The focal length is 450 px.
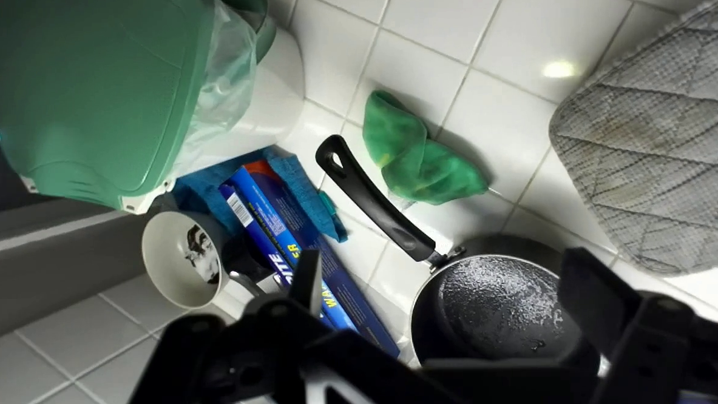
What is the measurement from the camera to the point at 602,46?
0.420 metres

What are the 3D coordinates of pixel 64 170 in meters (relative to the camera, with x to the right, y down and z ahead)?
(-0.268, -0.028, 0.407)

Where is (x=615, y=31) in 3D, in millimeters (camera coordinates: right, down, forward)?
(236, -157, 413)

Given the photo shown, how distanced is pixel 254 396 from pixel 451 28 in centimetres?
44.4

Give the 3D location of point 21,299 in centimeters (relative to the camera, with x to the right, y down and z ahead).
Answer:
(-44.1, 12.8, 58.1)

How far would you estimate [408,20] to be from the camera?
1.603ft

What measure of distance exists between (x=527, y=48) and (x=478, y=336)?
0.328 meters

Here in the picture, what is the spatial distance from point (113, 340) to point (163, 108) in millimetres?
380

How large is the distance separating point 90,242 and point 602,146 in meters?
0.735

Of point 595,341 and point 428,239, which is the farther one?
point 428,239

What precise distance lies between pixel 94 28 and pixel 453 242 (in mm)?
408

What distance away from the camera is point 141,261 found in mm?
726

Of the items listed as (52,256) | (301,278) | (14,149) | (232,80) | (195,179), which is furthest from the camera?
(52,256)

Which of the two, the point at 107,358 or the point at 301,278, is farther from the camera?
the point at 107,358

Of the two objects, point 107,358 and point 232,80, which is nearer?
point 232,80

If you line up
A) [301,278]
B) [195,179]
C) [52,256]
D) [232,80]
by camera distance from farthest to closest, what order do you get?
[52,256] > [195,179] > [232,80] > [301,278]

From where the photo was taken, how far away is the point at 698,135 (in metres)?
0.356

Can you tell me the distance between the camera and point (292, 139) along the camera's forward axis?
58.1cm

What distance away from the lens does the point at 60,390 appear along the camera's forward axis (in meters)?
0.499

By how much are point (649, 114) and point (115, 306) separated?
0.677 meters

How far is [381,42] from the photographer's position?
0.506 m

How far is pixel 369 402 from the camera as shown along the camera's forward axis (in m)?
0.078

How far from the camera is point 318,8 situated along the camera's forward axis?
20.79 inches
